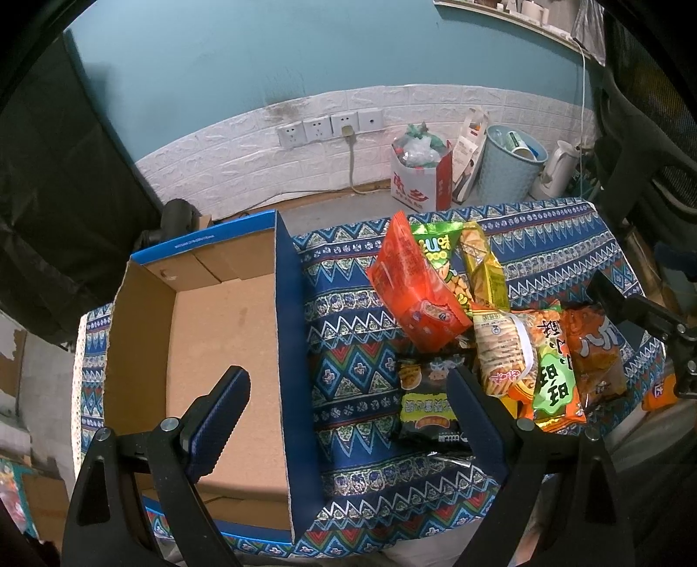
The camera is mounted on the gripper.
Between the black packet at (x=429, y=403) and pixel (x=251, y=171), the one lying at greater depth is pixel (x=251, y=171).
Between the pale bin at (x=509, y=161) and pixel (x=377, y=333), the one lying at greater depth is the pale bin at (x=509, y=161).
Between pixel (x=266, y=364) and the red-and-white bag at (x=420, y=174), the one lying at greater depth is the red-and-white bag at (x=420, y=174).
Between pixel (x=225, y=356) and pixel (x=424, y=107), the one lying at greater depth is pixel (x=424, y=107).
